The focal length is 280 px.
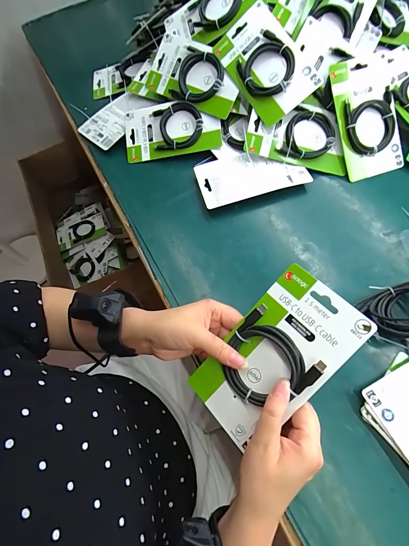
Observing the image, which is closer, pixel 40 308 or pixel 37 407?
pixel 37 407

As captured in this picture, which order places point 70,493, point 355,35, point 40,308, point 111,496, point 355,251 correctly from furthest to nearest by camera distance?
point 355,35, point 355,251, point 40,308, point 111,496, point 70,493

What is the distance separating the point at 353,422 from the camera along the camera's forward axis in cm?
32.4

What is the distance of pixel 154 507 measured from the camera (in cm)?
29.6

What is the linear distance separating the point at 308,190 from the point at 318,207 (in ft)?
0.13

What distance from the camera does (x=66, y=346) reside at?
382mm

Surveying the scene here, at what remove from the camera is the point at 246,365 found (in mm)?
282

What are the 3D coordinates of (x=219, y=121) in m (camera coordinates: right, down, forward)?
(0.027, -0.268, 0.503)

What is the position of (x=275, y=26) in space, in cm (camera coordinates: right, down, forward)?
(11.6, -40.1, 46.4)

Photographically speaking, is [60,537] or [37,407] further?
[37,407]

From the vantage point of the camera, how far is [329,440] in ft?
1.04

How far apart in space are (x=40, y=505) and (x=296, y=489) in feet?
0.65

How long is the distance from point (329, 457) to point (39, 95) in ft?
3.57

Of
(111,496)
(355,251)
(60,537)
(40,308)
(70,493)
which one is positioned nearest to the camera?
(60,537)

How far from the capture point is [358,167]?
468 millimetres

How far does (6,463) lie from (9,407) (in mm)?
41

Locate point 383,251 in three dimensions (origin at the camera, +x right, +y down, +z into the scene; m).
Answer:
(0.265, -0.032, 0.413)

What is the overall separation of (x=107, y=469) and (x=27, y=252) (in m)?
1.30

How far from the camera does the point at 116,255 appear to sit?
1.00 meters

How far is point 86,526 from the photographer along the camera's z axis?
0.21 metres

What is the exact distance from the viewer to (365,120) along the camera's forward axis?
45.2 cm

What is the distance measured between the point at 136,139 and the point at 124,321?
0.37 metres

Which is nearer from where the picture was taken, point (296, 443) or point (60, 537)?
point (60, 537)
